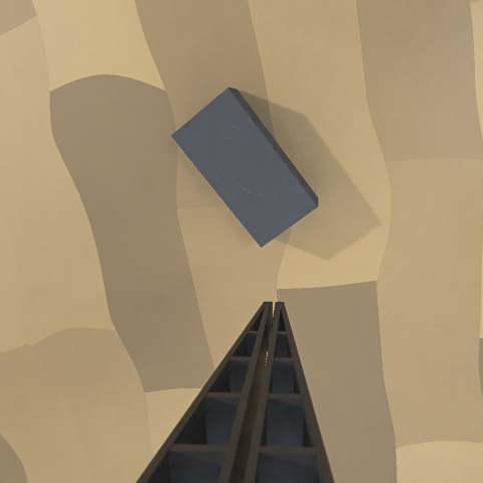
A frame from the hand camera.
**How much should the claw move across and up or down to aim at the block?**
0.019m left, then 0.048m up.

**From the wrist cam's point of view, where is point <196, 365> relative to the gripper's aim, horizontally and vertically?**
0.062m left, then 0.091m down.

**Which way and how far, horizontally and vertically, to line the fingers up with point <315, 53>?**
0.017m right, then 0.107m up.

